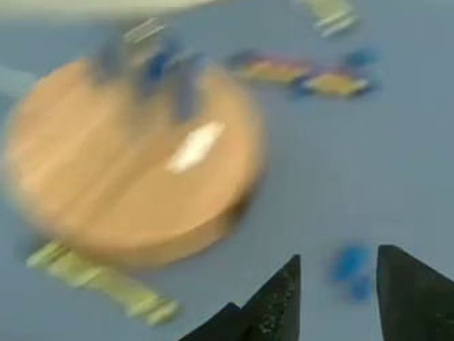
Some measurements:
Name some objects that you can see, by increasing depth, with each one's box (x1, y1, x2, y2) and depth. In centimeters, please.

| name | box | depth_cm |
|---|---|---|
| round wooden board | [0, 60, 264, 267] | 23.8 |
| blue candy | [145, 40, 181, 93] | 25.6 |
| blue candy | [333, 244, 369, 281] | 26.7 |
| blue candy | [289, 75, 316, 97] | 34.0 |
| blue candy | [226, 49, 259, 70] | 34.6 |
| blue candy | [342, 48, 379, 70] | 37.1 |

